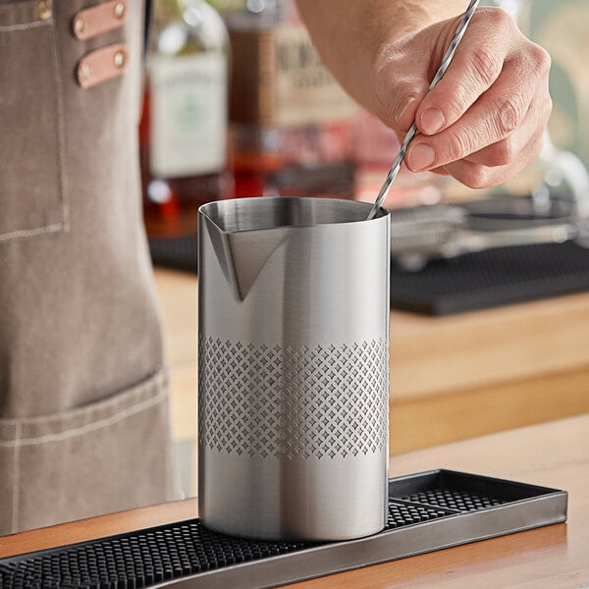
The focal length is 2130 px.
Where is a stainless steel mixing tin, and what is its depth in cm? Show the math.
Location: (293, 368)
Opposite edges: (293, 197), (295, 536)
Size in the image = √((295 - 293)² + (536 - 197)²) = 339 px
Physical size ≈ 15.7 cm
Depth = focal length · physical size / size in the image = 2130 · 15.7 / 339 = 98.6 cm
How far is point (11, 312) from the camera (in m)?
1.335
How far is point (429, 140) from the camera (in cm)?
107.7
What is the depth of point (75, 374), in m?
1.372
